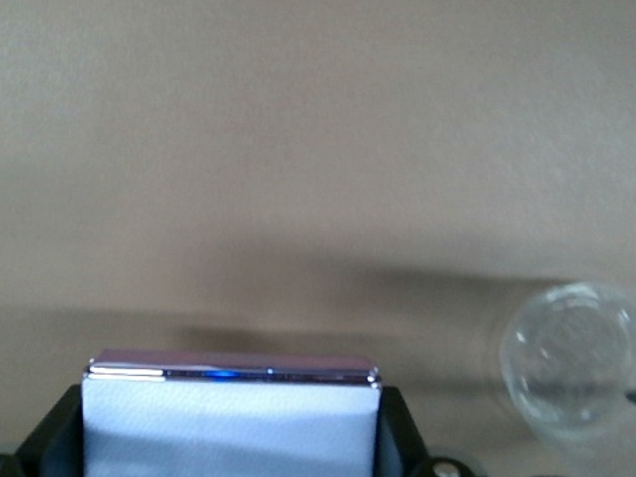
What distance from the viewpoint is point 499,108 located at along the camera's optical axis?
0.677 feet

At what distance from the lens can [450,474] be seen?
11.1 centimetres

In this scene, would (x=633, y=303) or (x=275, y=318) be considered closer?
(x=275, y=318)

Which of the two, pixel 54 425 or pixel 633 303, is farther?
pixel 633 303

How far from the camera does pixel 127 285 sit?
192 mm

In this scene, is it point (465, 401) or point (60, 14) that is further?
point (465, 401)

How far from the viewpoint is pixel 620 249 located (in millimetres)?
223

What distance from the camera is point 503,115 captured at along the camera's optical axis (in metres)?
0.207

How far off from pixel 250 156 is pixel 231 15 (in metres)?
0.051

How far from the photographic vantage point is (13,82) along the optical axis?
0.176m

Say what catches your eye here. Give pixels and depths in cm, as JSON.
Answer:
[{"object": "phone", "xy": [231, 451], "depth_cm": 13.4}]

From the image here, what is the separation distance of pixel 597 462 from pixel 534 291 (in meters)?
0.080

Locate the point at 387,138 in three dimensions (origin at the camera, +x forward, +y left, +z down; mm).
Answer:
(201, -26, -37)

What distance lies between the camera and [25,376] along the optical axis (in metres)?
0.191

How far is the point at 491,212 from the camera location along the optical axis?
0.694 ft

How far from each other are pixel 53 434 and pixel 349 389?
71mm

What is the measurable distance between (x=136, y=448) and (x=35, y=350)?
83 mm

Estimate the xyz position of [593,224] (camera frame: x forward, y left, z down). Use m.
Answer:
(0.219, -0.108, -0.006)
